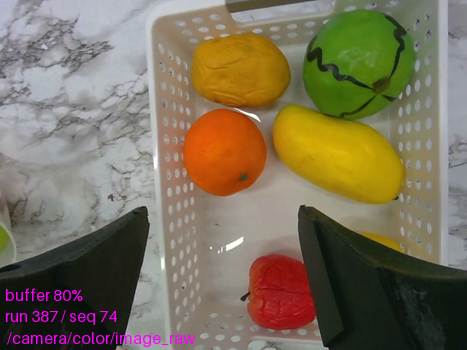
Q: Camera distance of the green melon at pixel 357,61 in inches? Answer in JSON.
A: {"estimate_in": 7.6}
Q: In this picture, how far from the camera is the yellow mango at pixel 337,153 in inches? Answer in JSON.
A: {"estimate_in": 8.8}
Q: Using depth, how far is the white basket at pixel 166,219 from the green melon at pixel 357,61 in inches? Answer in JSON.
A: {"estimate_in": 7.3}
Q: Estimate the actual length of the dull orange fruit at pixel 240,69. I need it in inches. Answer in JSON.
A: {"estimate_in": 3.3}
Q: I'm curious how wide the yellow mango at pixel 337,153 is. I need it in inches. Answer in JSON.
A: {"estimate_in": 2.4}
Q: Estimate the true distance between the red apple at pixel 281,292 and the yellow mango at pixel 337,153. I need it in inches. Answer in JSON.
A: {"estimate_in": 4.9}
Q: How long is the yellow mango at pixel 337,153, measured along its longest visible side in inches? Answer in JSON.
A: {"estimate_in": 4.5}
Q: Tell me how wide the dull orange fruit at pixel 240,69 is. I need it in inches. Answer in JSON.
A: {"estimate_in": 2.3}
